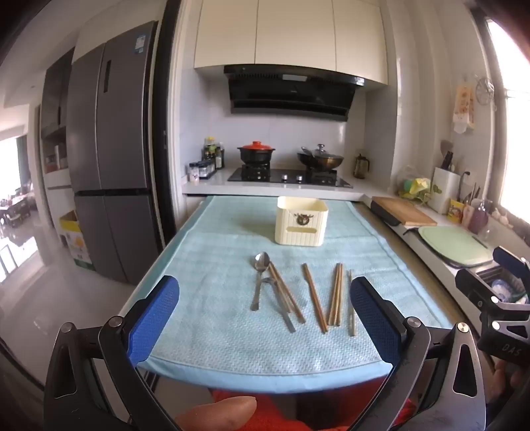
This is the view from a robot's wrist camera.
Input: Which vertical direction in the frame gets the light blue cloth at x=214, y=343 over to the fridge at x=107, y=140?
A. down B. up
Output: B
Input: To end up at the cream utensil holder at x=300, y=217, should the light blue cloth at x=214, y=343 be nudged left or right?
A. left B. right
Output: B
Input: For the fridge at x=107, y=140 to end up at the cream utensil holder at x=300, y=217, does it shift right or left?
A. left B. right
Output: B
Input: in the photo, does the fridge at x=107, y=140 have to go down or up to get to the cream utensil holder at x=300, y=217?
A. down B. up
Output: A
